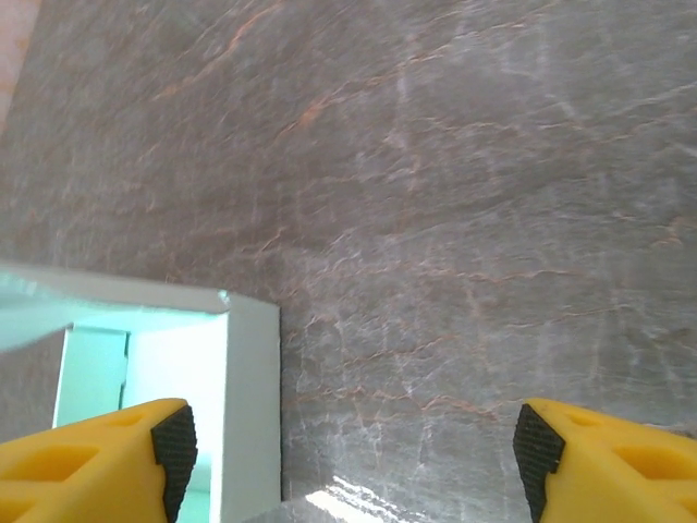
Prompt: Is it the case that point <175, 55> is closer to the camera than point <637, 159>? (Y/N)
Response: N

Prompt: What's the straight distance from point <477, 222> over to point <246, 345>? I need it in inches. Reply in plain English.
Response: Around 4.9 inches, point to point.

Prompt: How far does point <467, 46> lie from the point of view of this shot? I need it in inches. Reply in plain English.
Response: 8.2 inches, roughly.

